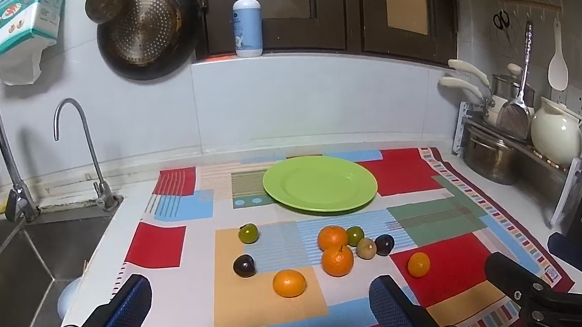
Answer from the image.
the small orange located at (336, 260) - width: 3.9 cm.
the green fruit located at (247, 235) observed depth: 36.5 cm.
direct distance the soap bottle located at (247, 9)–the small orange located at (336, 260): 48.6 cm.
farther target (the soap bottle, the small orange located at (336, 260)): The soap bottle.
